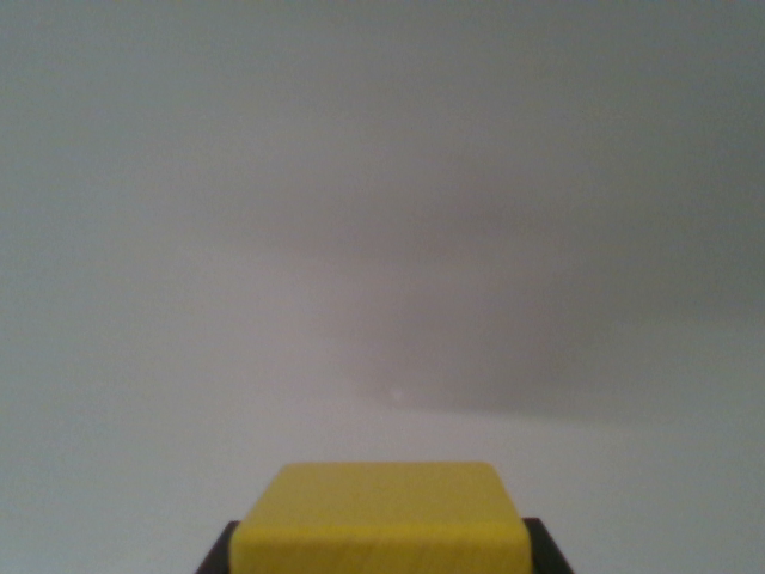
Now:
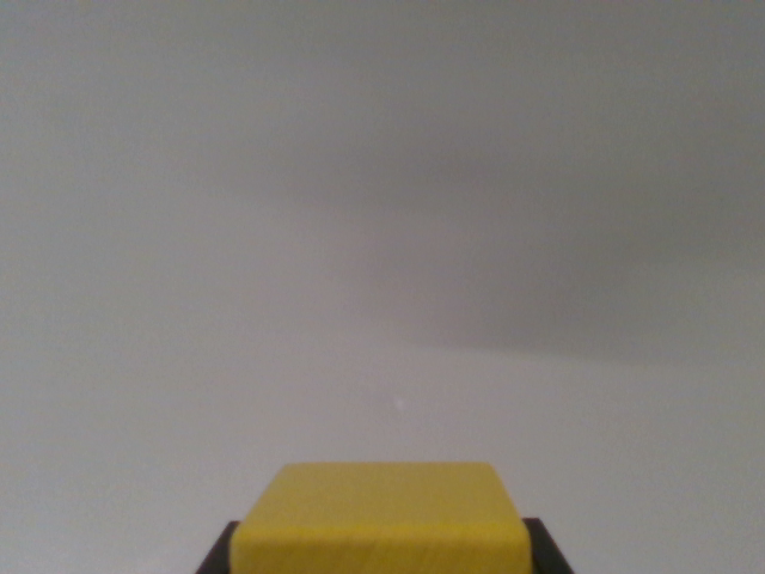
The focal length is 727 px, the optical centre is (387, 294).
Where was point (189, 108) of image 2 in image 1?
[154, 54]
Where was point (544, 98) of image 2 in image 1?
[563, 42]
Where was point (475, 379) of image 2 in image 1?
[482, 366]
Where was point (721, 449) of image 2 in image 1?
out of view
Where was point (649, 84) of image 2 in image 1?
[684, 25]
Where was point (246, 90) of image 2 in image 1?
[220, 33]
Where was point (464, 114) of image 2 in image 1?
[470, 60]
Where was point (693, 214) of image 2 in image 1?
[735, 176]
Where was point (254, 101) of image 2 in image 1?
[228, 45]
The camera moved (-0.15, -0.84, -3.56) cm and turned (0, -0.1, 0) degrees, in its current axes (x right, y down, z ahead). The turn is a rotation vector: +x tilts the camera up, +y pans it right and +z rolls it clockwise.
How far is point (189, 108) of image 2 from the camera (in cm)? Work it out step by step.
Same point in image 1: (154, 54)
Lens distortion: small
Without the rotation = (154, 54) rotated by (0, 0.1, 0) degrees = (155, 54)
Shift in y = 54 - 108 = -54 px
Pixels from centre = 54 - 294 = -240 px
Depth = (focal length * move down - pixels from centre * move ahead) / shift = (727 * (-0.84) - (-240) * (-3.56)) / (-54) = (-610.68 - 854.4) / (-54) = -1465.08 / (-54) = 27.1 cm
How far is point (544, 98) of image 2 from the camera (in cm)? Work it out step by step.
Same point in image 1: (563, 42)
Lens distortion: small
Without the rotation = (563, 42) rotated by (0, 0.1, 0) degrees = (564, 42)
Shift in y = 42 - 98 = -56 px
Pixels from centre = 42 - 294 = -252 px
Depth = (focal length * move down - pixels from centre * move ahead) / shift = (727 * (-0.84) - (-252) * (-3.56)) / (-56) = (-610.68 - 897.12) / (-56) = -1507.8 / (-56) = 26.9 cm
